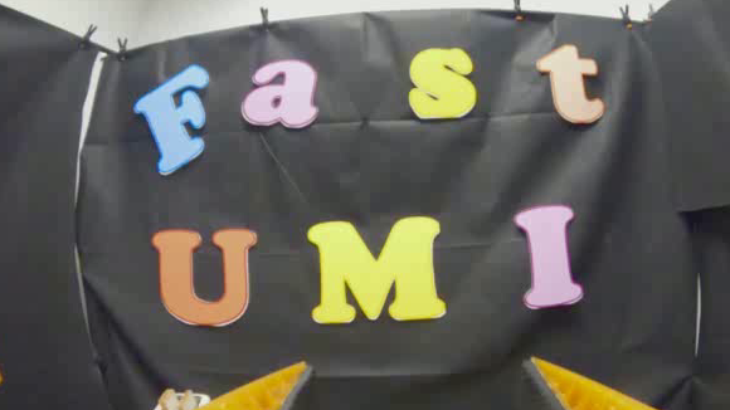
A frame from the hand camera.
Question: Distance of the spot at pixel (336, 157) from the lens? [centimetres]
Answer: 109.3

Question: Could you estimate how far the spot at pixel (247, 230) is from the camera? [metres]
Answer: 1.051

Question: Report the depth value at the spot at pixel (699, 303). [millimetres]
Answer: 851

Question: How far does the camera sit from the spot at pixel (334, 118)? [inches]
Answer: 43.8

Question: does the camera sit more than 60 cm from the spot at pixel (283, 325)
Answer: Yep

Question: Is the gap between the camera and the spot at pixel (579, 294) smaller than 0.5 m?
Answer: Nope

